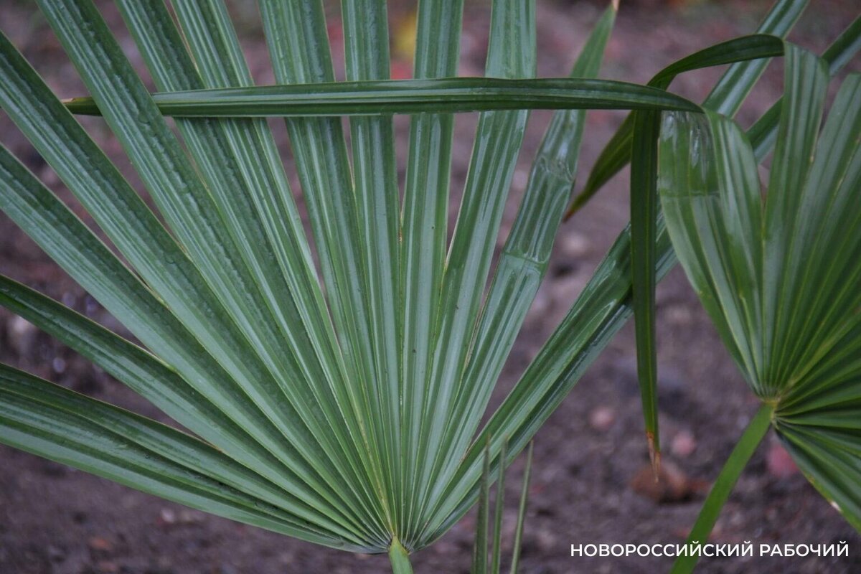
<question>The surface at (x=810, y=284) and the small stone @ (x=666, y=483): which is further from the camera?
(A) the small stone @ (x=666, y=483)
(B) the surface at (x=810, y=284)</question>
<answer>A</answer>
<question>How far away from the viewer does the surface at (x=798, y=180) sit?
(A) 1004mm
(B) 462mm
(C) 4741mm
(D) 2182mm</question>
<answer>B</answer>
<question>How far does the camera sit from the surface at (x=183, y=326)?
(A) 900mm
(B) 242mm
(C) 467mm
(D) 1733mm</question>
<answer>C</answer>
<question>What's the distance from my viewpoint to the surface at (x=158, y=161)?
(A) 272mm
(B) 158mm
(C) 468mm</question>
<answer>C</answer>
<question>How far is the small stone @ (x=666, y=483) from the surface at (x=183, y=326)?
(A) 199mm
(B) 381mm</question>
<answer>B</answer>
